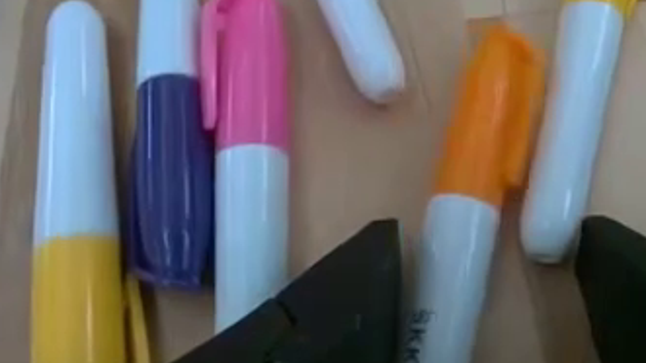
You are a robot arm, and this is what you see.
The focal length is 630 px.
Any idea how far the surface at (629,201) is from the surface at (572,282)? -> 16 mm
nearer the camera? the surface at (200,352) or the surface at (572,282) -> the surface at (200,352)
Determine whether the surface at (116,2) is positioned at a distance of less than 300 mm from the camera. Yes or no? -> yes
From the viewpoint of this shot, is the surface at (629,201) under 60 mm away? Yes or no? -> no
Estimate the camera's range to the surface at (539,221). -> 89 mm
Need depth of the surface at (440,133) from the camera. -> 104 mm
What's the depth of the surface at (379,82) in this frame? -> 102 mm
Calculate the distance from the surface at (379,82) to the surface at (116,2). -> 52 mm
